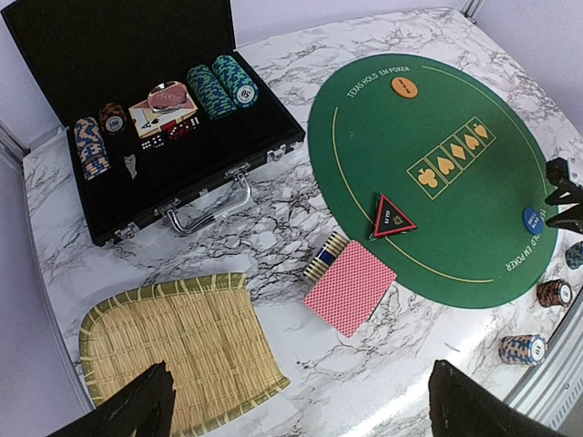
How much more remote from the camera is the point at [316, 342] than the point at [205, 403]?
~5.3 centimeters.
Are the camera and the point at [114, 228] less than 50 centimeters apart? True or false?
True.
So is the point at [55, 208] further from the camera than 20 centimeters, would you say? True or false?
True.
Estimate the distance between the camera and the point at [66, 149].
~38.0 centimeters.
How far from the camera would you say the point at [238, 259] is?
~35.0 centimeters.
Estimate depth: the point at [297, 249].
~36.0 centimeters.
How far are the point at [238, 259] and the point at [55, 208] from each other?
~28.5 centimeters.
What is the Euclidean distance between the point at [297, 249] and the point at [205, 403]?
~20.2 centimeters.
